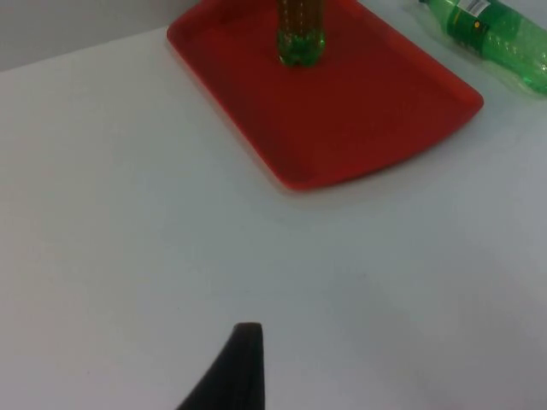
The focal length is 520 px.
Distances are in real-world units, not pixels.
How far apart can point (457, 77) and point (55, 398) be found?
20.63 inches

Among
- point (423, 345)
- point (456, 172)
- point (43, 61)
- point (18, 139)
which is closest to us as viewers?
point (423, 345)

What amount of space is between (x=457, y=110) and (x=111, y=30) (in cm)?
45.4

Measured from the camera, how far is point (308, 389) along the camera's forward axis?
0.40 meters

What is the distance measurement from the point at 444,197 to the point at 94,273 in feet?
1.10

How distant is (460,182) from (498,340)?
17.1 cm

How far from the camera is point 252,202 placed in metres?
0.52

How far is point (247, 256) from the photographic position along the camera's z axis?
1.570 ft

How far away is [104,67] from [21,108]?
114 millimetres

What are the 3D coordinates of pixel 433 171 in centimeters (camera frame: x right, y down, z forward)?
(16.1, -4.4, 53.9)

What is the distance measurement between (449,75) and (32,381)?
0.53 metres

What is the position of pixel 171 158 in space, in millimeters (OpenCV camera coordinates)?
(-114, -60, 565)

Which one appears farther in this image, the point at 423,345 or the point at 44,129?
the point at 44,129

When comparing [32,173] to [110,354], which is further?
[32,173]

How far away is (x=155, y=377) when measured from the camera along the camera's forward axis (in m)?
0.41

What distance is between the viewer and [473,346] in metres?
0.42

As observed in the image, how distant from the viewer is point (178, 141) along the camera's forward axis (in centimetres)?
58.1

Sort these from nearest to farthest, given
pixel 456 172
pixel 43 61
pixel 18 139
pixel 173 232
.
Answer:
pixel 173 232
pixel 456 172
pixel 18 139
pixel 43 61

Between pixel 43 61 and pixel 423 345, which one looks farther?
pixel 43 61

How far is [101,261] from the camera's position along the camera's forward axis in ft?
1.58

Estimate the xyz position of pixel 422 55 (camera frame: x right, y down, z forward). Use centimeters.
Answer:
(17.8, -19.4, 64.3)

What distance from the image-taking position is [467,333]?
1.389 feet

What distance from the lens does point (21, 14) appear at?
25.08 inches
